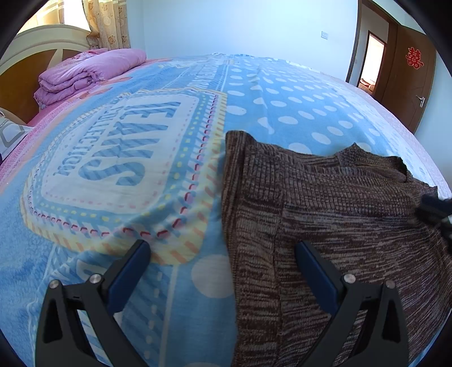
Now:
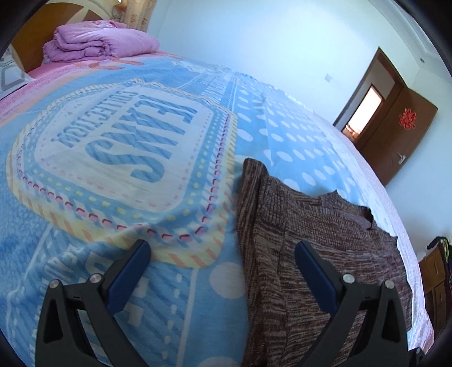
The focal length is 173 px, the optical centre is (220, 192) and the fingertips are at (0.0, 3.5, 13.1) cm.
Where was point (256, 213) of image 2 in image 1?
[240, 191]
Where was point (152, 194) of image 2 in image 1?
[134, 196]
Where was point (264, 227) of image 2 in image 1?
[252, 207]
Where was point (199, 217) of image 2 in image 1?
[178, 208]
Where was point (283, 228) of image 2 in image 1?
[279, 203]
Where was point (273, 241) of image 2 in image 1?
[265, 223]
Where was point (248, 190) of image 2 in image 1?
[229, 166]
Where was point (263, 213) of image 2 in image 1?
[248, 190]
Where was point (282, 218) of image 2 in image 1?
[277, 191]
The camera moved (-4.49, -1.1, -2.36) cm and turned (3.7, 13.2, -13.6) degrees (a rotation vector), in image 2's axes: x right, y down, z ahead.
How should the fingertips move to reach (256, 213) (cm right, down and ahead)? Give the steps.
In image 1: (240, 191)
Lens distortion: small
Without the rotation = (240, 191) rotated by (-3.7, -13.2, 13.6) degrees = (199, 202)
Shift in x = 199 - 256 = -57 px
Pixels from centre = 199 - 220 = -21 px
Depth = (focal length × move right - pixels from centre × move ahead) / shift = (173 × (-4.49) - (-21) × (-2.36)) / (-57) = (-776.77 - 49.56) / (-57) = -826.33 / (-57) = 14.5 cm
Right of the camera = (x - centre x) × depth / focal length = (256 - 220) × 14.5 / 173 = 3.0 cm
Down from the camera = (y - centre y) × depth / focal length = (213 - 192) × 14.5 / 173 = 1.8 cm
Offset = (right, down, depth) - fingertips = (3.0, 1.8, 14.5) - (0.0, 3.5, 13.1) = (3.0, -1.7, 1.4) cm
If I closed now, would that point be between the fingertips? no
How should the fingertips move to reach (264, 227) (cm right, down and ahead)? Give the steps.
In image 1: (252, 207)
Lens distortion: small
Without the rotation = (252, 207) rotated by (-3.7, -13.2, 13.6) degrees = (207, 220)
Shift in x = 207 - 264 = -57 px
Pixels from centre = 207 - 220 = -13 px
Depth = (focal length × move right - pixels from centre × move ahead) / shift = (173 × (-4.49) - (-13) × (-2.36)) / (-57) = (-776.77 - 30.68) / (-57) = -807.45 / (-57) = 14.2 cm
Right of the camera ≈ 3.7 cm
Down from the camera ≈ 3.0 cm
Offset = (right, down, depth) - fingertips = (3.7, 3.0, 14.2) - (0.0, 3.5, 13.1) = (3.7, -0.5, 1.1) cm
If I closed now, would that point be between the fingertips? maybe
